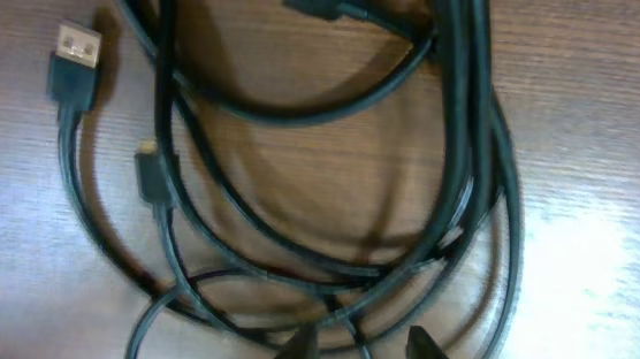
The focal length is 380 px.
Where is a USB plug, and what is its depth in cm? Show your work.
Location: (75, 56)
Endpoints: (70, 109), (80, 25)
Size in pixels = sqrt((80 - 70)^2 + (109 - 25)^2) = 85 px
Real size ≈ 3.3 cm
Distance from the camera = focal length * real size / size in pixels = 380 * 3.3 / 85 = 14.8 cm
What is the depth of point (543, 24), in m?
0.13
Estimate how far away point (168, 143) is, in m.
0.14
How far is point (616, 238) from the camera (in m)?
0.16
